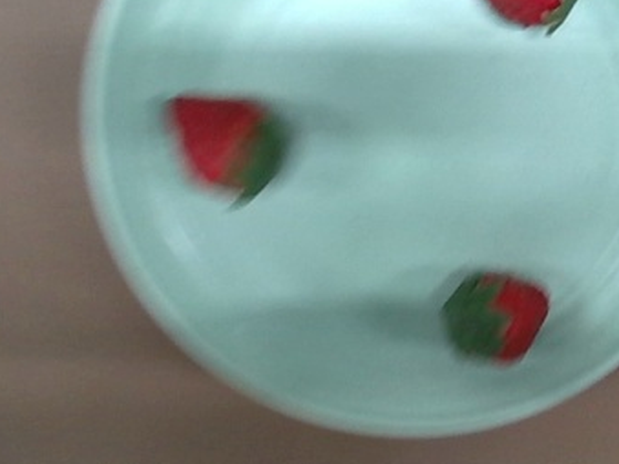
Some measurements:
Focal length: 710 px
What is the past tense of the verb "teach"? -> Taught
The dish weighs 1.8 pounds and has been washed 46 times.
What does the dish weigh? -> The dish weighs 1.8 pounds.
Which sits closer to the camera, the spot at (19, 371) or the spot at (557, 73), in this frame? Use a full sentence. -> Checking the spot at (19, 371) against the spot at (557, 73), the one with less depth is the spot at (557, 73).
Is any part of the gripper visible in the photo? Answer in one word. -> No
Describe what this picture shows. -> A blurry view from above of a round, pale teal dish on a brownish surface, with three strawberries in it, one cut off by the top edge of the photo.
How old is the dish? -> Can't tell from the photo.
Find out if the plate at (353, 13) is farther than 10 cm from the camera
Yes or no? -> yes
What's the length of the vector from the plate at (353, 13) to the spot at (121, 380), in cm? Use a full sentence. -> The plate at (353, 13) and the spot at (121, 380) are 16.4 cm apart.
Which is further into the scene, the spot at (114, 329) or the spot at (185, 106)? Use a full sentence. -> Out of the spot at (114, 329) and the spot at (185, 106), the one further from the camera is the spot at (114, 329).
